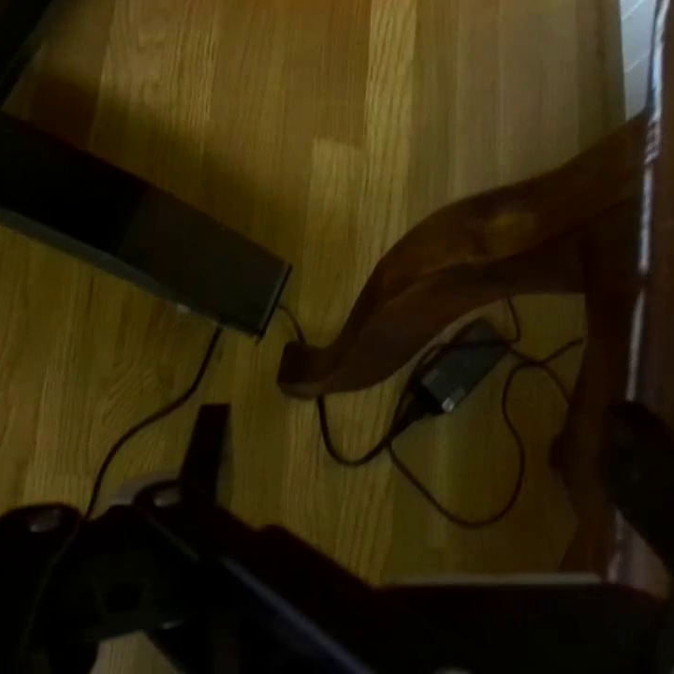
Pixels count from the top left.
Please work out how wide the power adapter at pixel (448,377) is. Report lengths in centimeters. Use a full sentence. The span of the power adapter at pixel (448,377) from edge to edge is 5 centimeters.
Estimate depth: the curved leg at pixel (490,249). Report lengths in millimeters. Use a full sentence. From the viewpoint of this photo, the curved leg at pixel (490,249) is 298 millimeters away.
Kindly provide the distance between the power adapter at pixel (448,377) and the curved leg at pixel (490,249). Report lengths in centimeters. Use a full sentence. The distance of the power adapter at pixel (448,377) from the curved leg at pixel (490,249) is about 42 centimeters.
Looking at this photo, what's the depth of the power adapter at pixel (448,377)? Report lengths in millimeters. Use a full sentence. Measured from the camera, the power adapter at pixel (448,377) is 709 millimeters away.
